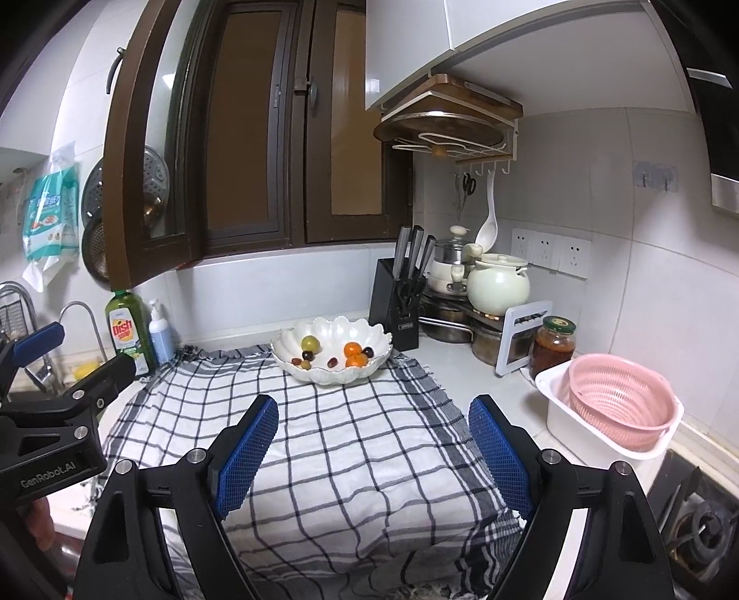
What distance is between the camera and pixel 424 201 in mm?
834

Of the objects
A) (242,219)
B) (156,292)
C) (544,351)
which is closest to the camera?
(544,351)

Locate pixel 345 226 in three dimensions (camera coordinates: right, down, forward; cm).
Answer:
(-8.7, -27.6, 83.3)

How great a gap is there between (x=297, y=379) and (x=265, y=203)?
21.90 inches

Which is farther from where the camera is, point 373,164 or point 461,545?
point 373,164

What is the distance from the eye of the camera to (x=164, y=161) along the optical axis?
483 millimetres

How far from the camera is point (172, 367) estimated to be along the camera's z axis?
601mm

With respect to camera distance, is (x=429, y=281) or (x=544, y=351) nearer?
(x=544, y=351)

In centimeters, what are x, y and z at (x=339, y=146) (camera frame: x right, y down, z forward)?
(-10.6, -52.4, 75.4)

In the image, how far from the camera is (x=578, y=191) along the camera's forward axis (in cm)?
49.6

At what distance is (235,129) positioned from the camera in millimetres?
666

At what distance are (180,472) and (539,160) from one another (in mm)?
844

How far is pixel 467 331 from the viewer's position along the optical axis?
0.720 m

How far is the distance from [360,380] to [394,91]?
688 mm

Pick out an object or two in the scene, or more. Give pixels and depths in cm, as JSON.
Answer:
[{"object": "counter", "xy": [467, 365], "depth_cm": 66.9}, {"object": "white tub", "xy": [596, 434], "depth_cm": 29.0}]

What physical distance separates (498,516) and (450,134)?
2.302 ft

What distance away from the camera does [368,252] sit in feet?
2.693

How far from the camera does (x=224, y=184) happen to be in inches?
28.28
